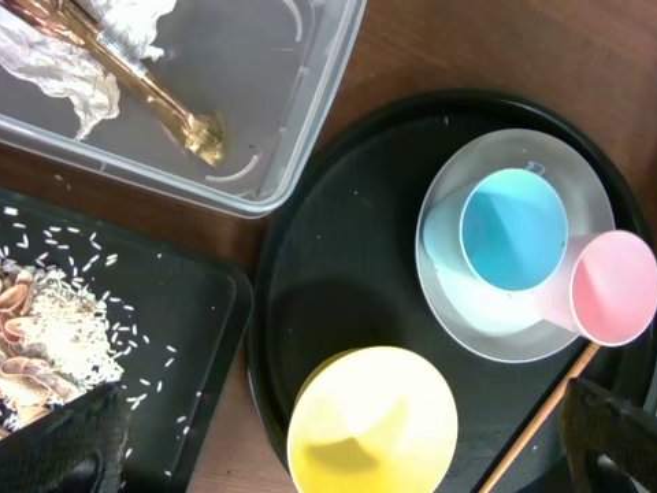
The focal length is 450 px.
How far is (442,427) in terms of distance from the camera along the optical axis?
312 mm

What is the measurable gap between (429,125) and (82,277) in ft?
0.903

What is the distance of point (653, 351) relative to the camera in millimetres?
385

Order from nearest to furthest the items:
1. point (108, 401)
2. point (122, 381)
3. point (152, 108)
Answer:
point (108, 401), point (152, 108), point (122, 381)

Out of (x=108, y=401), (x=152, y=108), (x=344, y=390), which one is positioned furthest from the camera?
(x=344, y=390)

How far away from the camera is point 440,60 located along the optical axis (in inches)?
14.18

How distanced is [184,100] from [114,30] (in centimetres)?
5.7

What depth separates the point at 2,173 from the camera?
291 mm

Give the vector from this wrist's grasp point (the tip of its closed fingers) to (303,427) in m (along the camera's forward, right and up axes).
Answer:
(0.212, -0.021, -0.091)

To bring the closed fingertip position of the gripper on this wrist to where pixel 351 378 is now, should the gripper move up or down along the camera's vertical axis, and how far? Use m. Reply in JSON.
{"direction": "down", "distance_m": 0.065}

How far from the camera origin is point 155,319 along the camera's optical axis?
1.017 ft

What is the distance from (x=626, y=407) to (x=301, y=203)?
272 mm

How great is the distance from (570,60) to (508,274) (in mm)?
235

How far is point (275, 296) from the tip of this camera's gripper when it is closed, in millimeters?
237

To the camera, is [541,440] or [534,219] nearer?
[534,219]

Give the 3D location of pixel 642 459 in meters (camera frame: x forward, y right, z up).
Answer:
(0.068, 0.051, -0.034)

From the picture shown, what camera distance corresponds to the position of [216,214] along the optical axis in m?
0.321

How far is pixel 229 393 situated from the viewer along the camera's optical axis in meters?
0.323

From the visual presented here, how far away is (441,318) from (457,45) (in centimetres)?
22.4

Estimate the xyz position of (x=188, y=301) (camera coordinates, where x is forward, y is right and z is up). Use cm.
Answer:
(31.5, -9.7, -3.9)

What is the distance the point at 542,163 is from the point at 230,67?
261mm

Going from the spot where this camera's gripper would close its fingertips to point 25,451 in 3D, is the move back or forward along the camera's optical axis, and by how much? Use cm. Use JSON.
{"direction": "back", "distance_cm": 2.7}

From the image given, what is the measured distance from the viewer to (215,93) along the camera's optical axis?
314 mm

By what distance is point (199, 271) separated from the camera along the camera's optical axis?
1.037ft

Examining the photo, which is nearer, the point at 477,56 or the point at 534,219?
the point at 534,219

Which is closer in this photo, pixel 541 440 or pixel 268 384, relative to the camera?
pixel 268 384

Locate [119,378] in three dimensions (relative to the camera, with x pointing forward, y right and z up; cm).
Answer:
(30.5, -14.1, -8.9)
